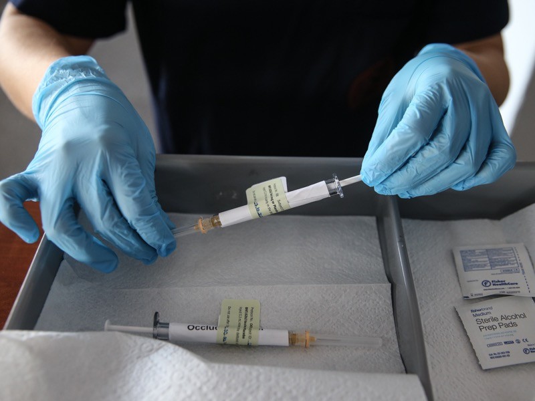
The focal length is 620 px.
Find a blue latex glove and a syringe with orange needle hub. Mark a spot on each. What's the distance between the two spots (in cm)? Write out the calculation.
Blue latex glove: pixel (437, 129), depth ≈ 38.3 cm
Syringe with orange needle hub: pixel (269, 203), depth ≈ 38.5 cm
Difference across the image ≈ 11.3 cm
Depth difference = 38.5 − 38.3 = 0.2 cm
Total distance = √(difference across the image² + depth difference²) = √(11.3² + 0.2²) = 11.3 cm
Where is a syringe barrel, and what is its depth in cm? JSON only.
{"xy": [212, 335], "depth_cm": 36.6}
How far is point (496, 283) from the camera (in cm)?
39.7
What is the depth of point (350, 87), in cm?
51.1
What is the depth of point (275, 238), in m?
0.42
